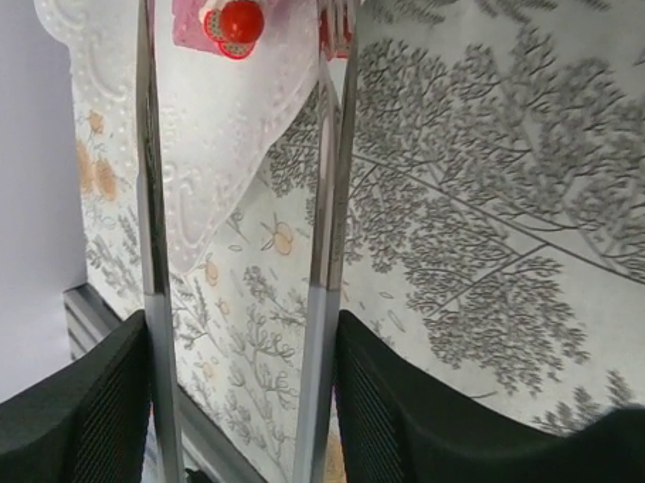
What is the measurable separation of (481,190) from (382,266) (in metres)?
0.051

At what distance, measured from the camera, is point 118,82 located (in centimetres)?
30.0

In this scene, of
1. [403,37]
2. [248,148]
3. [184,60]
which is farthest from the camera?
[184,60]

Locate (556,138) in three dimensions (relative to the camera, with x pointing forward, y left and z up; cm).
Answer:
(16.1, -5.9, 2.6)

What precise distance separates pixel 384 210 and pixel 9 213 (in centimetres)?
34.6

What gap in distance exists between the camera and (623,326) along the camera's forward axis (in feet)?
0.536

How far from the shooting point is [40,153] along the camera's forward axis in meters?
0.436

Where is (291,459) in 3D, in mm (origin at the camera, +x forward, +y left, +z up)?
(305, 16, -109)

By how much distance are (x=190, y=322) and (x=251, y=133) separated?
147mm

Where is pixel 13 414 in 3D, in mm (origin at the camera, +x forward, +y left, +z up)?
(79, 43, -24)

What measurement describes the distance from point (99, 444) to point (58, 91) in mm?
398

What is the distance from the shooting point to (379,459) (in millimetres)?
94

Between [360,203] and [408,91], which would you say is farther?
[360,203]

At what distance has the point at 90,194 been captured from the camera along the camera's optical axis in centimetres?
40.6

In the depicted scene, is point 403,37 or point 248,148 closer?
point 403,37

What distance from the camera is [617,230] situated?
6.20 inches

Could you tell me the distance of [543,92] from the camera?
0.160 m

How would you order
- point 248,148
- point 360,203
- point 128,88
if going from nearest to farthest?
1. point 360,203
2. point 248,148
3. point 128,88

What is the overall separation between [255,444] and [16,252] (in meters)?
0.264

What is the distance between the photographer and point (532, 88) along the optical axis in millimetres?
162

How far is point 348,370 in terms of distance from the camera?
0.397 feet

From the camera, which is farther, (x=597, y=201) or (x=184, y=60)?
(x=184, y=60)

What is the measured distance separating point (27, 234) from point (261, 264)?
0.276 metres
